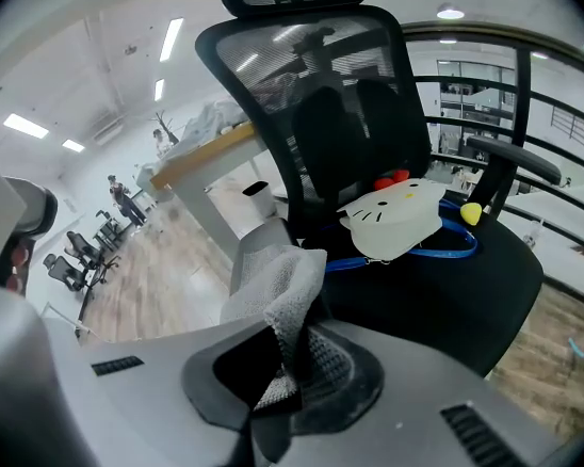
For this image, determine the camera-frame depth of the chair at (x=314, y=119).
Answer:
around 11.5 inches
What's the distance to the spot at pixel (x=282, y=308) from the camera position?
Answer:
around 3.4 inches
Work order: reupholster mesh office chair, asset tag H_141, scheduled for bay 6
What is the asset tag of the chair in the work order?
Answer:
H_141
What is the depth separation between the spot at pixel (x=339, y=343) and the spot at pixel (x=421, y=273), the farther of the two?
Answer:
around 7.7 inches
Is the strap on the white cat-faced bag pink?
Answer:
No, the strap is blue.
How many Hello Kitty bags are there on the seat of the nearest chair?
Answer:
One
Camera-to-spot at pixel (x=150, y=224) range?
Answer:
around 112.8 inches
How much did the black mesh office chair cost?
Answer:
The photo can't show what the chair cost.
